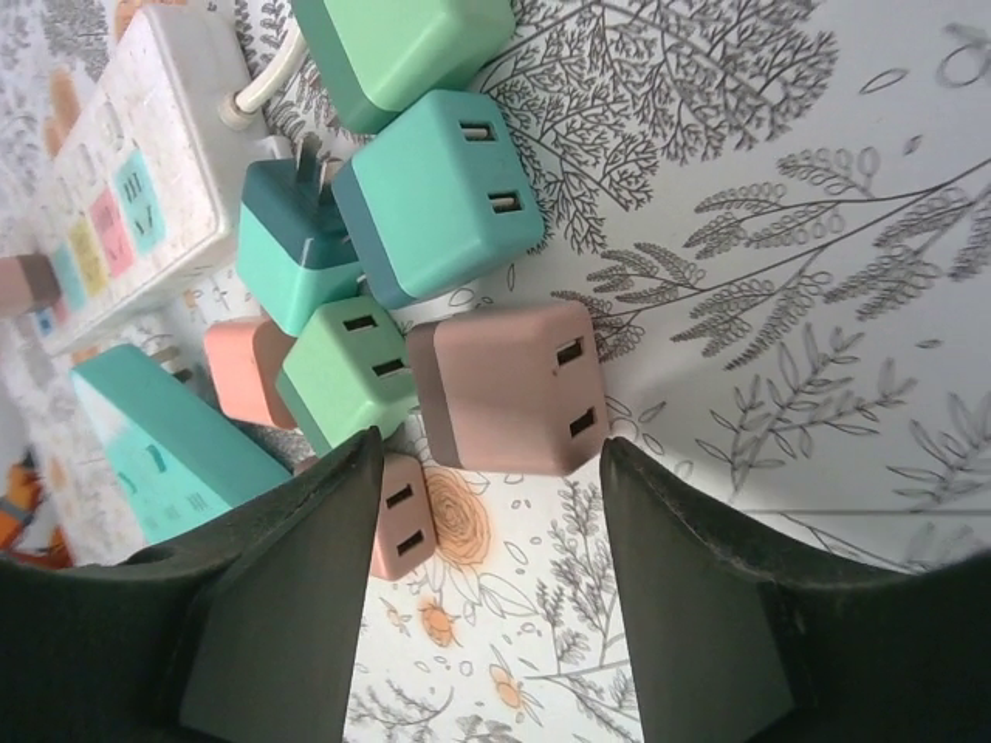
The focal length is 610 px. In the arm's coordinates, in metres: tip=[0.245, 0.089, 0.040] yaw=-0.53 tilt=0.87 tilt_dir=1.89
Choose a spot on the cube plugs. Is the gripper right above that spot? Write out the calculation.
Cube plugs: pixel (504, 387)
Going straight down, the gripper lands at: (496, 444)
Offset right in the image ≈ 0.001 m
Offset up in the image ≈ 0.016 m
Image right, in the arm's axes = (cos(yaw), sin(yaw)) = (cos(-0.53), sin(-0.53)) = (0.863, -0.506)
Image up, in the arm's axes = (-sin(yaw), cos(yaw)) = (0.506, 0.863)
Move = offset right × image right + offset up × image up = 0.001 × (0.863, -0.506) + 0.016 × (0.506, 0.863) = (0.009, 0.013) m
Goal = tip + move = (0.245, 0.089) + (0.009, 0.013) = (0.254, 0.102) m
Distance to move = √(0.009² + 0.013²) = 0.016 m
Lined up (within 0.02 m)? 0.016 < 0.02, so yes
